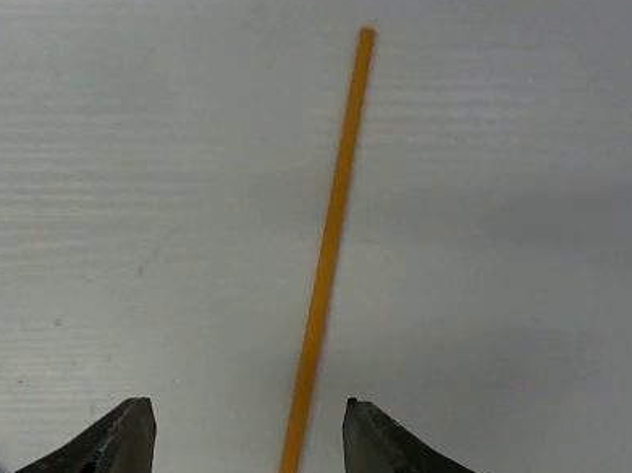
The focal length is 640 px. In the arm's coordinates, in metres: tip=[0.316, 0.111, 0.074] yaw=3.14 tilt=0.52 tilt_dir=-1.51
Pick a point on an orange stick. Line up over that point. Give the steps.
Orange stick: at (356, 97)
Where the gripper would land: (255, 319)
Error right in the picture ≈ 0.031 m
Error up in the picture ≈ 0.070 m
Picture right, in the arm's axes = (cos(yaw), sin(yaw)) = (cos(3.14), sin(3.14)) = (-1.000, 0.002)
Picture up, in the arm's axes = (-sin(yaw), cos(yaw)) = (-0.002, -1.000)
Move = error right · picture right + error up · picture up = 0.031 · (-1.000, 0.002) + 0.070 · (-0.002, -1.000) = (-0.031, -0.070) m
New position = tip + move = (0.316, 0.111) + (-0.031, -0.070) = (0.285, 0.041) m
Distance to move = √((-0.031)² + (-0.070)²) = 0.077 m
Lined up before the move (within 0.02 m)? 0.077 ≥ 0.02, so no
